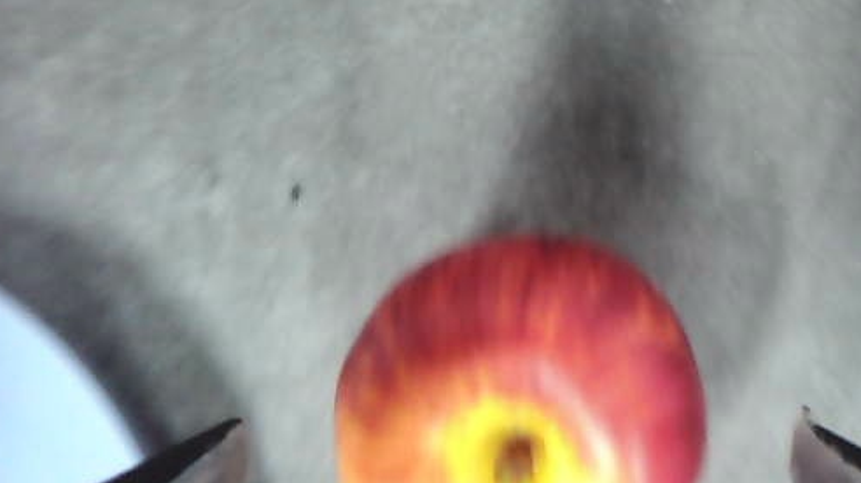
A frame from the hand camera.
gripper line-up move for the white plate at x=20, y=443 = 150 mm to the left, 55 mm down
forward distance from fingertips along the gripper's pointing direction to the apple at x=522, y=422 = 6 mm
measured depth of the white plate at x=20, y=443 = 234 mm
